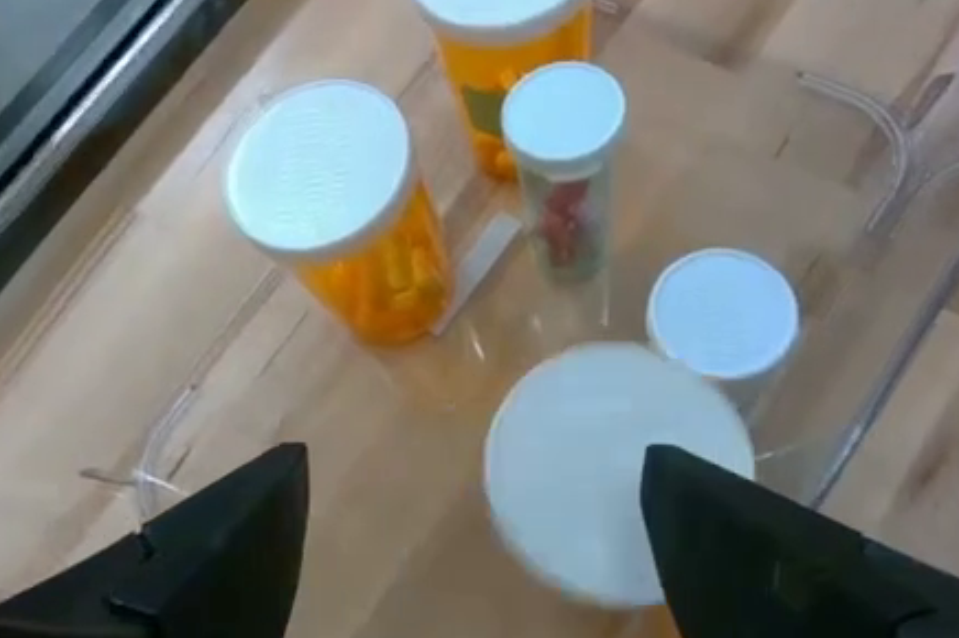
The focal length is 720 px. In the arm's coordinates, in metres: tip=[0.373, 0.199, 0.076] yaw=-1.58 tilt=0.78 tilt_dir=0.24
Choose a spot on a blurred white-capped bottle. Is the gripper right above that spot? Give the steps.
Blurred white-capped bottle: at (616, 471)
Spot straight below the gripper: (514, 511)
Gap right in the picture ≈ 0.020 m
Gap up in the picture ≈ 0.006 m
Picture right, in the arm's axes = (cos(yaw), sin(yaw)) = (cos(-1.58), sin(-1.58)) = (-0.009, -1.000)
Picture up, in the arm's axes = (-sin(yaw), cos(yaw)) = (1.000, -0.009)
Move = gap right · picture right + gap up · picture up = 0.020 · (-0.009, -1.000) + 0.006 · (1.000, -0.009) = (0.006, -0.020) m
New position = tip + move = (0.373, 0.199) + (0.006, -0.020) = (0.379, 0.179) m
Distance to move = √(0.006² + (-0.020)²) = 0.021 m
Lined up (within 0.02 m)? 0.021 ≥ 0.02, so no
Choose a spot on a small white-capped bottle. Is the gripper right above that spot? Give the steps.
Small white-capped bottle: at (726, 311)
Spot straight below the gripper: (514, 511)
Gap right in the picture ≈ 0.044 m
Gap up in the picture ≈ 0.035 m
Picture right, in the arm's axes = (cos(yaw), sin(yaw)) = (cos(-1.58), sin(-1.58)) = (-0.009, -1.000)
Picture up, in the arm's axes = (-sin(yaw), cos(yaw)) = (1.000, -0.009)
Move = gap right · picture right + gap up · picture up = 0.044 · (-0.009, -1.000) + 0.035 · (1.000, -0.009) = (0.035, -0.044) m
New position = tip + move = (0.373, 0.199) + (0.035, -0.044) = (0.408, 0.155) m
Distance to move = √(0.035² + (-0.044)²) = 0.056 m
Lined up (within 0.02 m)? 0.056 ≥ 0.02, so no
